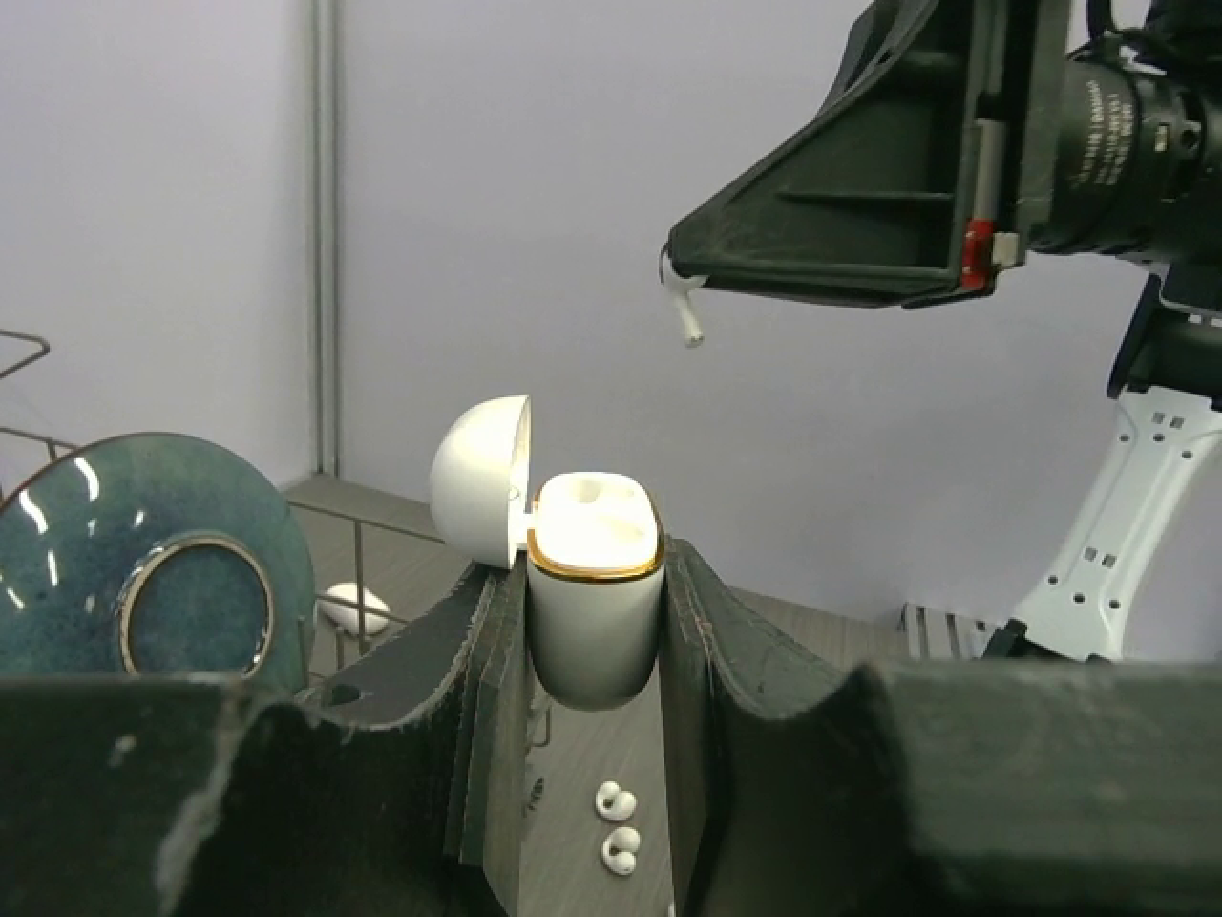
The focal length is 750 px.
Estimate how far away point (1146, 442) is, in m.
0.460
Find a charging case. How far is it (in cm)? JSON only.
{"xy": [592, 539], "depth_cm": 11.9}
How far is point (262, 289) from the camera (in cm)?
81.4
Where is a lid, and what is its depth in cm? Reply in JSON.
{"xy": [482, 463], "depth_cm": 11.4}
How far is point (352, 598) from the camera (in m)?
0.637
